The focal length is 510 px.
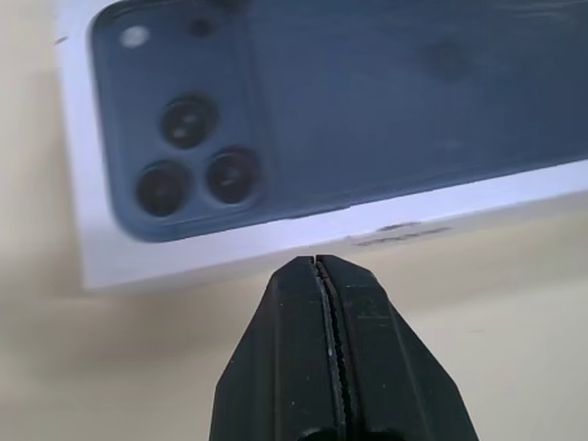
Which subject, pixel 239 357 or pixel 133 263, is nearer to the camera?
pixel 239 357

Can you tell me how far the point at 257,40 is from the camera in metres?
0.14

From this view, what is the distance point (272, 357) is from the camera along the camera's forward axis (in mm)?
68

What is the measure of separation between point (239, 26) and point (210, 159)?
0.04 meters

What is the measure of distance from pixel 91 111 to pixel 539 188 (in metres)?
0.12

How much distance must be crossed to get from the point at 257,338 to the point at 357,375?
1.8cm

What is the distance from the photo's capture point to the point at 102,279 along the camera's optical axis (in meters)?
0.12

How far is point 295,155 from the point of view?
0.439 feet

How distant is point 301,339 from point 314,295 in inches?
0.41

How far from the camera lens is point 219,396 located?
0.228 ft

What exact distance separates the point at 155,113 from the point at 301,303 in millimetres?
81

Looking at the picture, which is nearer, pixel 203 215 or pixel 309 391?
pixel 309 391

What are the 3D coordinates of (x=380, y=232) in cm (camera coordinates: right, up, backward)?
(2.2, -0.3, -12.9)

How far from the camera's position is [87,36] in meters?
0.14

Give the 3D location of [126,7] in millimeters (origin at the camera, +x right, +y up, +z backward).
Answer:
(-48, 61, -142)

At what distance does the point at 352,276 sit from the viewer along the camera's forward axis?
0.08m

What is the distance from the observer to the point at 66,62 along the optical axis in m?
0.14

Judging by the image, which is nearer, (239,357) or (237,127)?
(239,357)

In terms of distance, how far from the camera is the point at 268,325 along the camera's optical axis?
3.02 inches

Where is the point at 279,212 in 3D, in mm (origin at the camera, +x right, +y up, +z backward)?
(-4, 2, -130)

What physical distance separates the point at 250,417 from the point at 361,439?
0.01m
